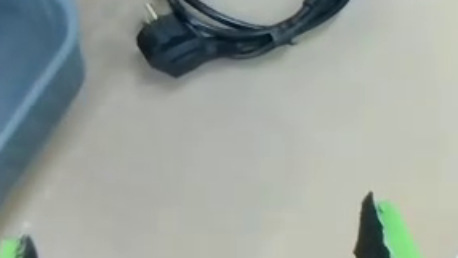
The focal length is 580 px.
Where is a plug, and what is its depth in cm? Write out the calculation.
Pixel: (173, 48)
Endpoints: (143, 26), (199, 66)
Size in the image = √((199 - 143)² + (66 - 26)²) = 69 px
True size ≈ 4.6 cm
Depth = focal length × true size / size in the image = 580 × 4.6 / 69 = 38.7 cm
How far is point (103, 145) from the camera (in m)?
0.40
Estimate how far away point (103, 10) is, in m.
0.41
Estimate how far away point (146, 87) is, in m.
0.41
